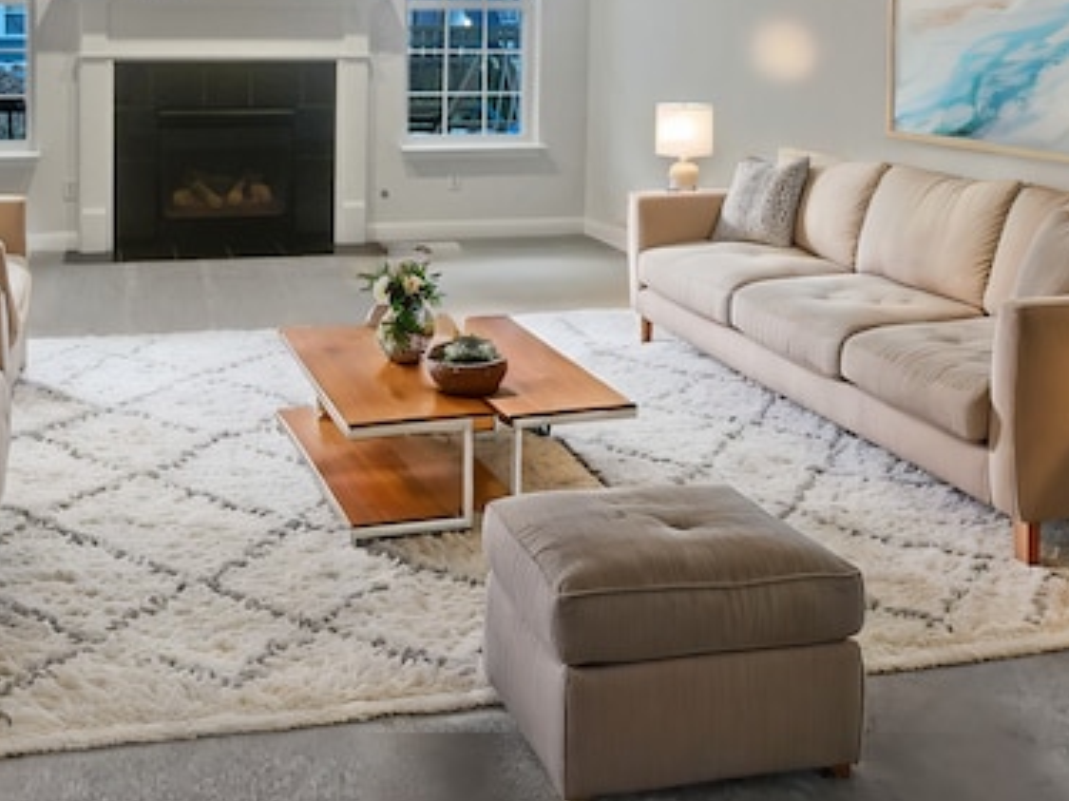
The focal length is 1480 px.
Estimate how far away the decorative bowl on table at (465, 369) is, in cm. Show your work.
Edges: (423, 365), (508, 365)
Actual size: about 22.4 cm
Apparent size = 508 - 423 = 85 px
Distance = focal length * actual size / apparent size = 1480 * 22.4 / 85 = 390.0 cm
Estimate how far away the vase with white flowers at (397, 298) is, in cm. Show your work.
Edges: (398, 257), (411, 365)
Actual size: about 30.9 cm
Apparent size = sqrt((411 - 398)^2 + (365 - 257)^2) = 109 px
Distance = focal length * actual size / apparent size = 1480 * 30.9 / 109 = 419.6 cm
